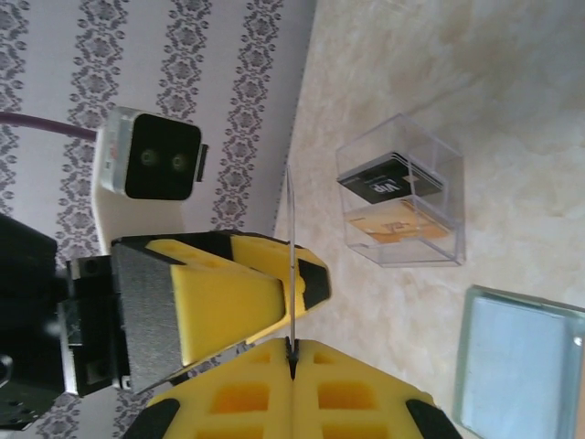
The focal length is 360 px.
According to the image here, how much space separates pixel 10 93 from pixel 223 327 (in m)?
0.655

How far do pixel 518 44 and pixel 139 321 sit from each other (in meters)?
0.313

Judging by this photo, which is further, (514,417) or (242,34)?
(242,34)

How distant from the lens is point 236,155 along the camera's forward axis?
2.359 feet

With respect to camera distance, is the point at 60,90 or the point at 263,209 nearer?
the point at 60,90

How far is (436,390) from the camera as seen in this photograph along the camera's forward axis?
0.298m

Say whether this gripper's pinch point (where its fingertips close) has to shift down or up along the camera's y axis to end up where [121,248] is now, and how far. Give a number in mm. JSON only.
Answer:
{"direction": "up", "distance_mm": 26}

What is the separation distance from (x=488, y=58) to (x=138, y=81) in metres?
0.559

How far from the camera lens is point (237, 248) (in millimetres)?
190

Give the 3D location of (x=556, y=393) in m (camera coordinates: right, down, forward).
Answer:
(0.157, 0.101, 0.211)

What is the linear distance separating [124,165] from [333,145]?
0.381 metres

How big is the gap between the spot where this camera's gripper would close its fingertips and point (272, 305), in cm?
3.3

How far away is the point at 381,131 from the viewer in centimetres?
41.1

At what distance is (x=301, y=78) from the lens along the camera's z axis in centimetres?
73.8

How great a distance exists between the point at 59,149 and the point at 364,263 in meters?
0.530

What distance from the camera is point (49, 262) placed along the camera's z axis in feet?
0.658

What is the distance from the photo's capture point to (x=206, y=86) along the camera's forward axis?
672 mm

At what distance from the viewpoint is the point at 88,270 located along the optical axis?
158 millimetres

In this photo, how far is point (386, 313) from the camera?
1.206 ft

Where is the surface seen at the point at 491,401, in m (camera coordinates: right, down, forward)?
(0.138, 0.123, 0.247)

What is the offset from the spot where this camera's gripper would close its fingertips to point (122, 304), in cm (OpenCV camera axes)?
(-6.5, -0.5, 4.3)

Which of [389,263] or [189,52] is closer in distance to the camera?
[389,263]

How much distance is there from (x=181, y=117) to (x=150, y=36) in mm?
143

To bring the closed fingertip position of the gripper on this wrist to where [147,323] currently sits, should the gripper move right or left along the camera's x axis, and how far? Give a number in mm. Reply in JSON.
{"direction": "left", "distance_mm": 53}

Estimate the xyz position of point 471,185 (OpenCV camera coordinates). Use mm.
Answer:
(145, -31, 291)

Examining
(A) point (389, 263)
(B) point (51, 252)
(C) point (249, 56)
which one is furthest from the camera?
(C) point (249, 56)

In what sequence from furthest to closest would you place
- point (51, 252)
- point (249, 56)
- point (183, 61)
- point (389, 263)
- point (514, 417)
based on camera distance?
point (249, 56)
point (183, 61)
point (389, 263)
point (514, 417)
point (51, 252)
